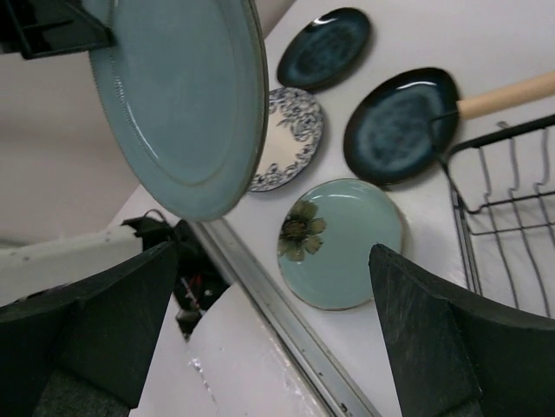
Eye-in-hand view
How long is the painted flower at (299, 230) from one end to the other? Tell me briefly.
close to 9.8 centimeters
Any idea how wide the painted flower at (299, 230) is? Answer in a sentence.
I'd estimate 5.9 centimeters.
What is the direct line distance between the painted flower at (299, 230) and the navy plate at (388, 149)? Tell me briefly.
18.7 centimeters or so.
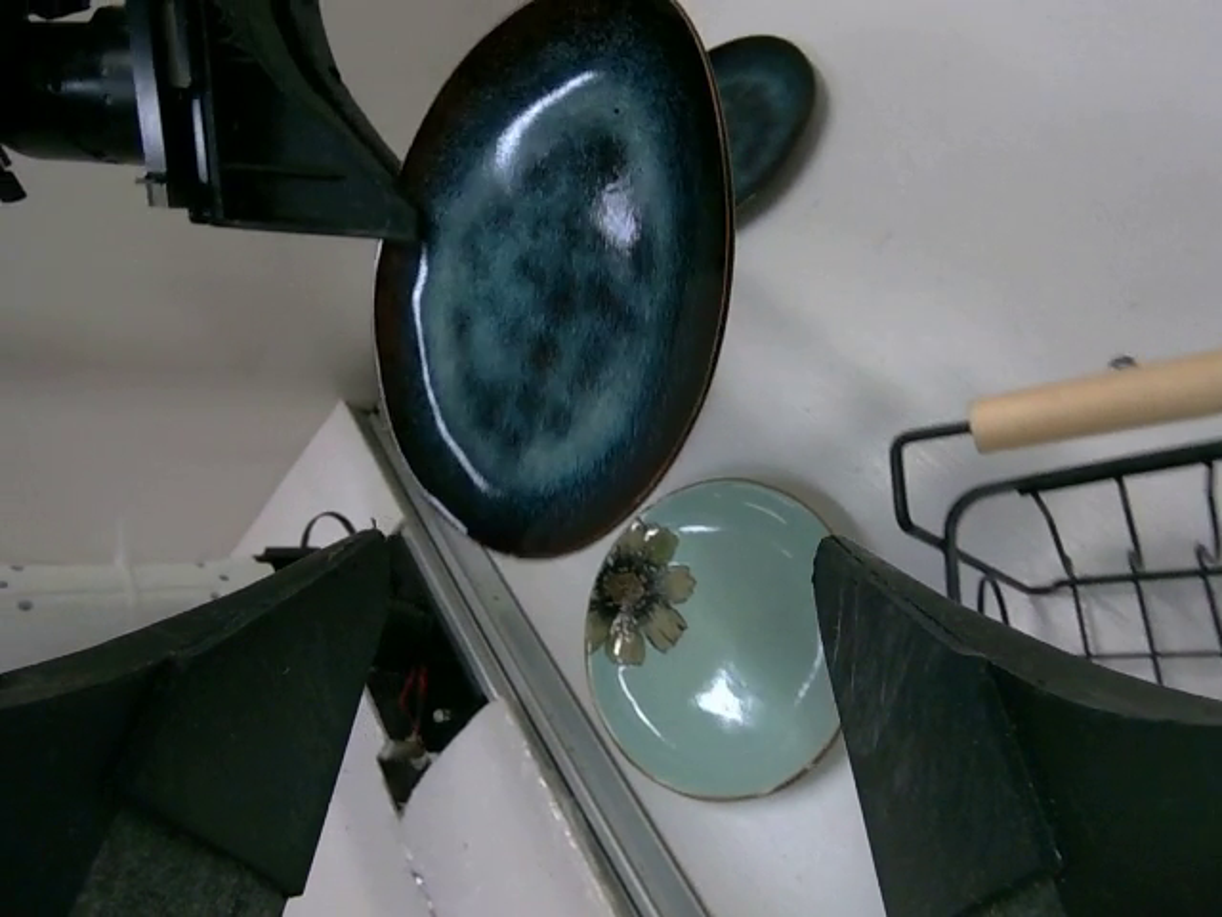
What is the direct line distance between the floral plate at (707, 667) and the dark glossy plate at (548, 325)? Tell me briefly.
29.2 centimeters or so.
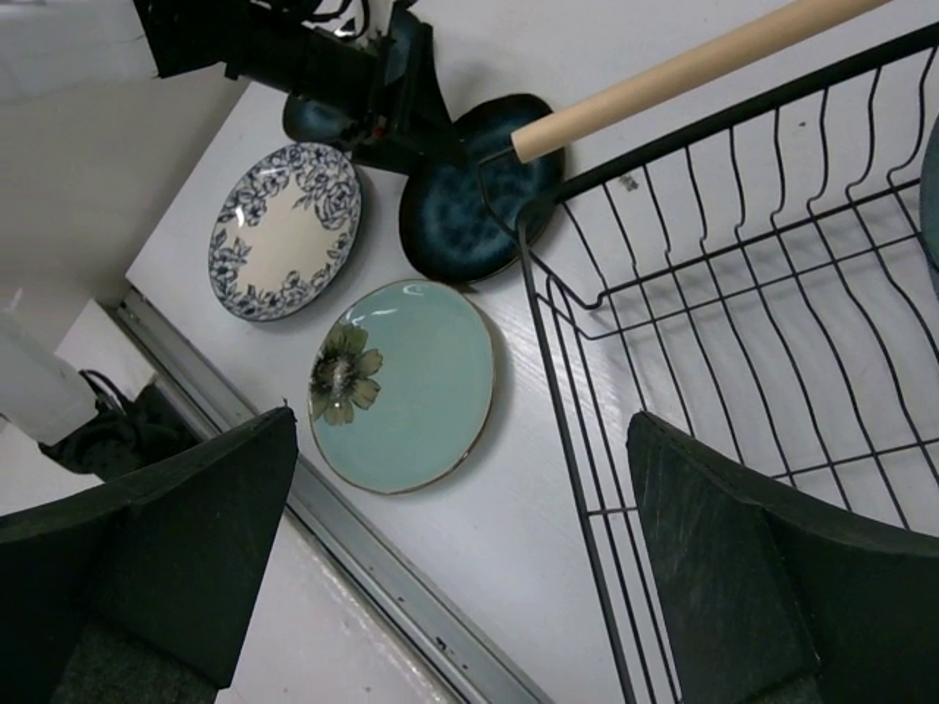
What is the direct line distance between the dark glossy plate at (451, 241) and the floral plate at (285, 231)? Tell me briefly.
22.0 centimeters or so.
